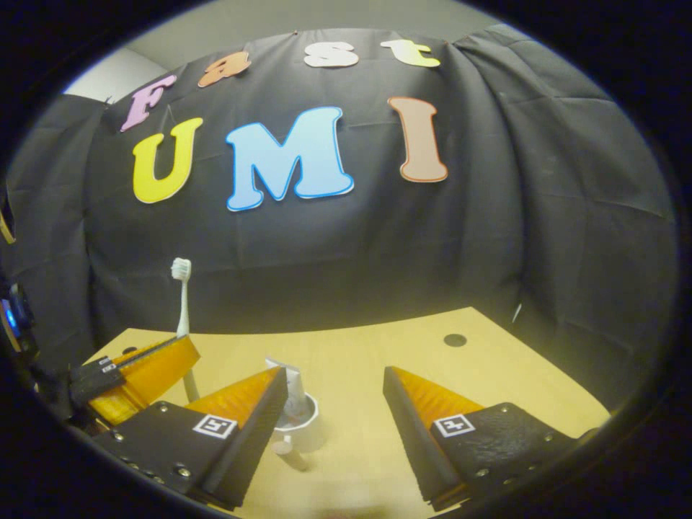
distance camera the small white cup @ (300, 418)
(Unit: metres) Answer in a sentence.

It's about 0.211 meters away.

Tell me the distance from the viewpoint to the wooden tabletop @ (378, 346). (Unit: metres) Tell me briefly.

About 0.460 meters from the camera.

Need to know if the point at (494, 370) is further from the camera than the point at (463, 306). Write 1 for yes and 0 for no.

0

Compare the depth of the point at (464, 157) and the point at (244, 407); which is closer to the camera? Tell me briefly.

The point at (244, 407), it seems.

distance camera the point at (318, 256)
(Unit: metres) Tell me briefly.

0.587 meters, roughly.

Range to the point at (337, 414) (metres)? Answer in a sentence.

The depth is 0.272 meters.

